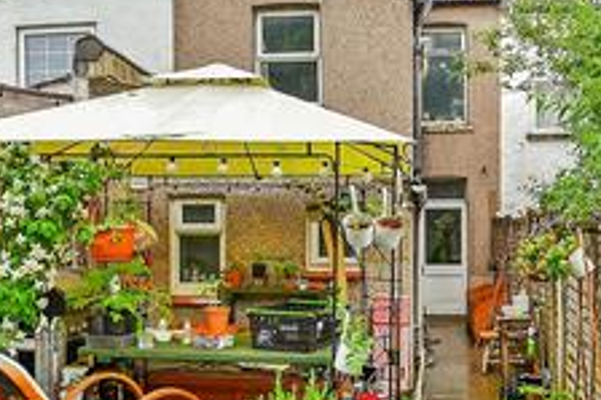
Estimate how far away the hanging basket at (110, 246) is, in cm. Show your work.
Endpoints: (89, 244), (137, 244)
Physical span ≈ 35.2 cm
Span in the image = 137 - 89 = 48 px
Focal length ≈ 760 px
Distance from the camera = focal length · physical span / span in the image = 760 · 35.2 / 48 = 557.3 cm
